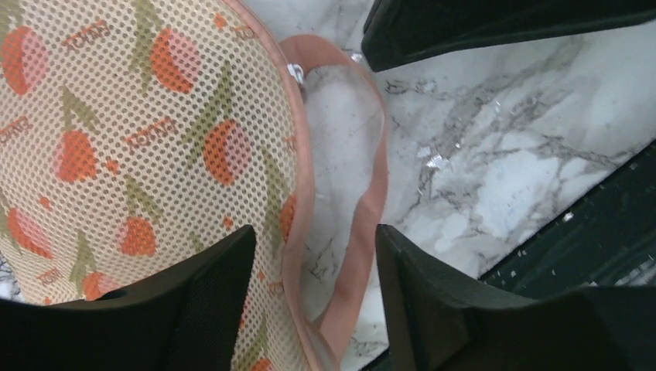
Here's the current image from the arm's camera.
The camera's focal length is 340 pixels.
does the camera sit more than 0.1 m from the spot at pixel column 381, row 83 yes
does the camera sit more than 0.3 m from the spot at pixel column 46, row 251 no
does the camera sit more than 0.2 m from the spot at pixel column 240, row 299 no
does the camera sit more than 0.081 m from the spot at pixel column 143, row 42 yes
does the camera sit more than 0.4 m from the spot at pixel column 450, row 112 no
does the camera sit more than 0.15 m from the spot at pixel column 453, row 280 no
